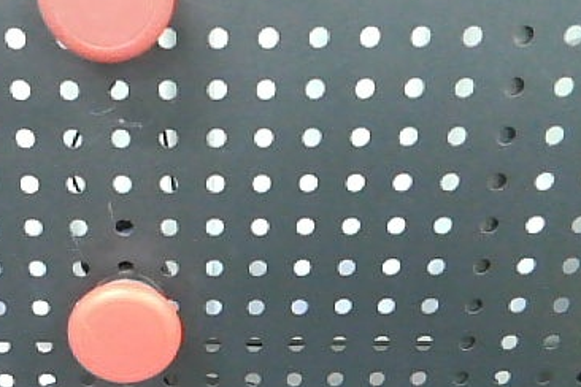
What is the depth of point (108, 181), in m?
0.26
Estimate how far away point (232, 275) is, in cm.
28.0
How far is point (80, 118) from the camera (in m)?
0.26
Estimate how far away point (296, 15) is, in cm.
24.1
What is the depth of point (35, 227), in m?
0.27
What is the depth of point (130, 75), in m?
0.25
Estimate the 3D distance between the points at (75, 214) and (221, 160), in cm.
5.3
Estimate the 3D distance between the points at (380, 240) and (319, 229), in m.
0.02
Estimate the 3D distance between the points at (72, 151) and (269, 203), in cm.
6.9
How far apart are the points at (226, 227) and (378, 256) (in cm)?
5.5
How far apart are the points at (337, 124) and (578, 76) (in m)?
0.08
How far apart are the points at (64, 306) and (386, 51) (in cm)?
14.0
